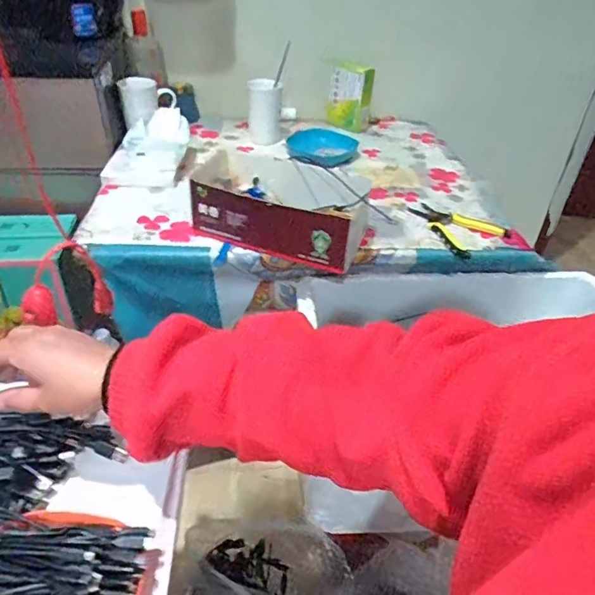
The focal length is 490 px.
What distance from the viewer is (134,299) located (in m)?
0.78

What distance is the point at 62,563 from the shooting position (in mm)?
368

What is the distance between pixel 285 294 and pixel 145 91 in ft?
1.62

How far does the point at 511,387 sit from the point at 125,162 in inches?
30.41

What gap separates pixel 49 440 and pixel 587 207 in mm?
1564

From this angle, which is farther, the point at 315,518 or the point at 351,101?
the point at 351,101

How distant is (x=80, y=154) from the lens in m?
0.88

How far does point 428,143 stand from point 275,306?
541 mm

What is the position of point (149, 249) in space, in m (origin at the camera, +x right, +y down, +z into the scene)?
(-0.220, -0.072, 0.731)

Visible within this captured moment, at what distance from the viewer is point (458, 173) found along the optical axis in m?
1.00

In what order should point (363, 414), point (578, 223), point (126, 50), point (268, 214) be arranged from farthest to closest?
point (578, 223)
point (126, 50)
point (268, 214)
point (363, 414)

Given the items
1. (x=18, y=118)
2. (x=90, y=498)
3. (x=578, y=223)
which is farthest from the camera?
(x=578, y=223)

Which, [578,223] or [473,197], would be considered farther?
[578,223]

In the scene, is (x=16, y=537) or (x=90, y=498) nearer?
(x=16, y=537)

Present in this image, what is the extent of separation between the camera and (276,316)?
400 millimetres

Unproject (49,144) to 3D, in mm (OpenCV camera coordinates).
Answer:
(-438, -269, 869)

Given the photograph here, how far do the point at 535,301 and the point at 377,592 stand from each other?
551 mm

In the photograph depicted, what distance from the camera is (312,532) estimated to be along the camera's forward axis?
71.5cm

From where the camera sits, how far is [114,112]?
961 millimetres

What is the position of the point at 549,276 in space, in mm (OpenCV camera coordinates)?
(429, -35, 841)

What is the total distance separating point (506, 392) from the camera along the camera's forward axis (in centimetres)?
27.5

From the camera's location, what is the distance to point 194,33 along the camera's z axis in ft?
3.32

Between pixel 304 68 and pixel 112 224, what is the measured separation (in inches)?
26.11
